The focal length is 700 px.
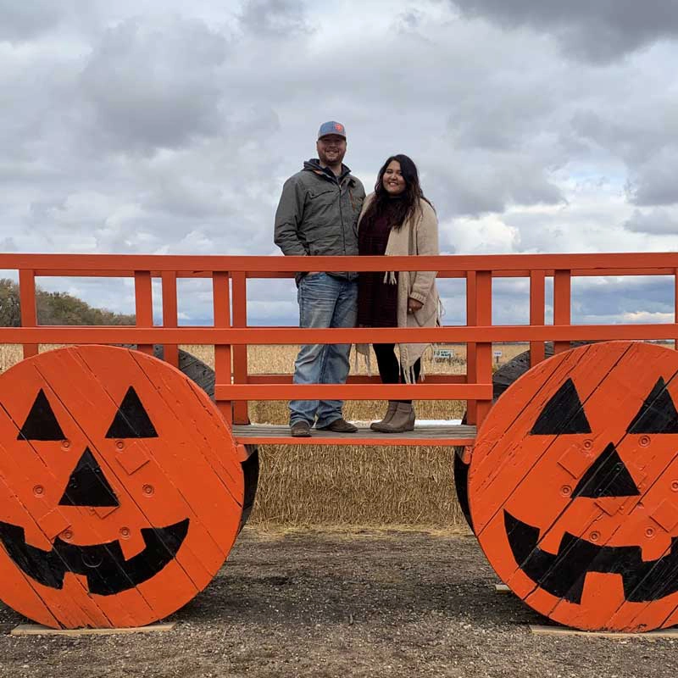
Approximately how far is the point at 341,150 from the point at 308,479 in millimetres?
4021

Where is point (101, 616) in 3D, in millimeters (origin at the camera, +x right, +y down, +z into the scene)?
(-1411, 1647, 4164)

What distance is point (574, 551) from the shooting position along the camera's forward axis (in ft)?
13.4

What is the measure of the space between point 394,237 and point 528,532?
6.56ft

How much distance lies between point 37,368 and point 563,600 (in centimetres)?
335

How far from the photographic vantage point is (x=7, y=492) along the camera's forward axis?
4.08 metres

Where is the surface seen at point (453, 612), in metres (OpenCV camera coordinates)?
(0.75, 1.77, 4.55)

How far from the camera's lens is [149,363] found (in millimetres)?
4027

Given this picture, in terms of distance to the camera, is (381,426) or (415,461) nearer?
(381,426)

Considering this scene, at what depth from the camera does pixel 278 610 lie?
457 centimetres

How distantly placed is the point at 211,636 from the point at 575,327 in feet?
9.17

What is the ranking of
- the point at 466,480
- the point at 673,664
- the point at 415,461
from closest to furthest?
the point at 673,664
the point at 466,480
the point at 415,461

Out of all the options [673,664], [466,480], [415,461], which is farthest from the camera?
[415,461]

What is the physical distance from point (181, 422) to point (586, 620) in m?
2.64

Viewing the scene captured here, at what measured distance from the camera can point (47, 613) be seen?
416cm

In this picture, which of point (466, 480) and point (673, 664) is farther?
point (466, 480)

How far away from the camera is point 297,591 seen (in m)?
4.98

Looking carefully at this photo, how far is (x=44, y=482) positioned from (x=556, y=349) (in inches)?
125

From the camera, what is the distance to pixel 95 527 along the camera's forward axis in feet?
13.4

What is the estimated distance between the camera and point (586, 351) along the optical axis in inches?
159

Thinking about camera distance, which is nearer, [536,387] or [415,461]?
[536,387]

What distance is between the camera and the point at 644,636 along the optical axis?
411 cm

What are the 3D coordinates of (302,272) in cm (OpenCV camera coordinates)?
(-24, -43, 458)
